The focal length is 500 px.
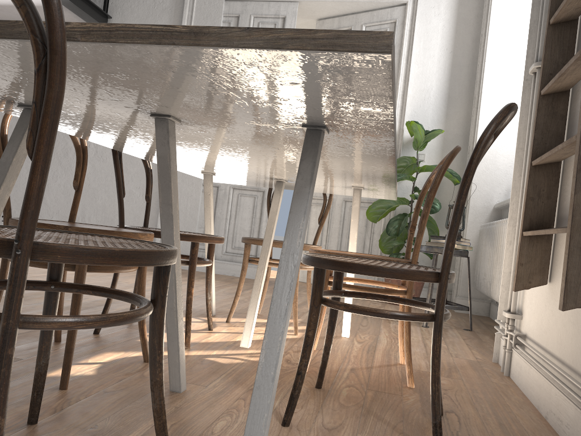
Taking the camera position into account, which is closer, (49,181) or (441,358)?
(441,358)

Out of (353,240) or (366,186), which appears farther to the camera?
(353,240)

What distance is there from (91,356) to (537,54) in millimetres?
2227

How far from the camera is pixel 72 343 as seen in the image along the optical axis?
4.67 feet

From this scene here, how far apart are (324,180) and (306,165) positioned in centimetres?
111

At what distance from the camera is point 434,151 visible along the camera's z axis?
4.70 meters

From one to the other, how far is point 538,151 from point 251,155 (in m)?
1.04

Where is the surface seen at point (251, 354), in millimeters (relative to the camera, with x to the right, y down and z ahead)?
(-156, 531, 2024)

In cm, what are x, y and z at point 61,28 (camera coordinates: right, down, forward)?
(-30, -25, 66)

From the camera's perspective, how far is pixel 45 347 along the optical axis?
1115mm

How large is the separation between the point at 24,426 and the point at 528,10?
4.63 meters

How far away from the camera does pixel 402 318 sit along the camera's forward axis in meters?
1.26

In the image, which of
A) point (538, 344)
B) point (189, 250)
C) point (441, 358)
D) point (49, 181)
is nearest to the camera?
point (538, 344)

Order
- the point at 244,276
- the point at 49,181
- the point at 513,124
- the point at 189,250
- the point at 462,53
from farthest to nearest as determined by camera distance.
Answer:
the point at 49,181, the point at 189,250, the point at 462,53, the point at 513,124, the point at 244,276

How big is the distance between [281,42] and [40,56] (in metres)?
0.32

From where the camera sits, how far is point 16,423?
45.2 inches

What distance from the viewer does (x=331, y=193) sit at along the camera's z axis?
287cm

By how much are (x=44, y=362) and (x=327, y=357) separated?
34.0 inches

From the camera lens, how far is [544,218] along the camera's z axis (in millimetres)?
1817

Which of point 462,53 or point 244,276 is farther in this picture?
point 462,53

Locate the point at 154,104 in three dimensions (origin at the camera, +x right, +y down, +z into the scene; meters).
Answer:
(-0.30, -0.26, 1.11)

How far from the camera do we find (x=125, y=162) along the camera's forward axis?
537cm

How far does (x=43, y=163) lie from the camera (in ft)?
2.28
